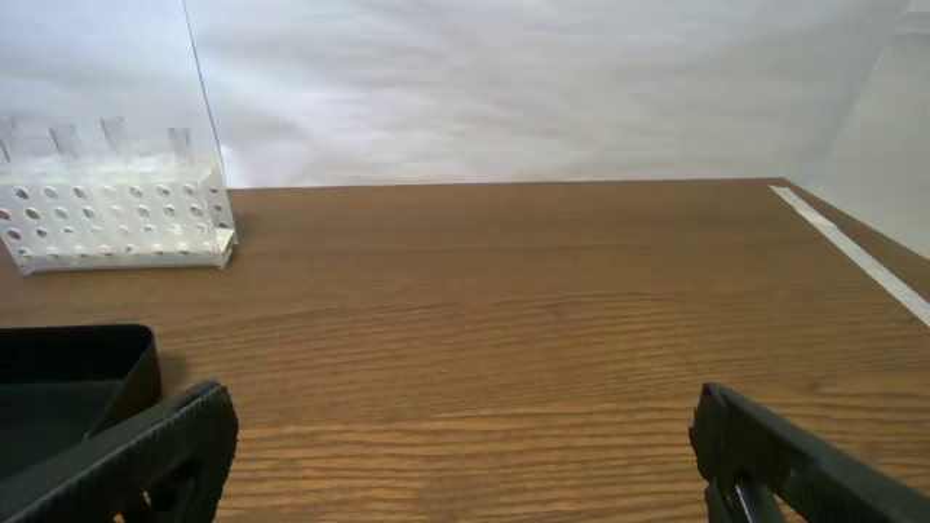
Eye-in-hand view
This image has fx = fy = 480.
Q: Which one's nearer to the gripper jaws — the rack at pixel 118,217 or the tray at pixel 66,376?
A: The tray.
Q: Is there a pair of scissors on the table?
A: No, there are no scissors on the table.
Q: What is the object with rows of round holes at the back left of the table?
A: It is a rack holding clear tubes.
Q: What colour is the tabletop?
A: The tabletop is brown.
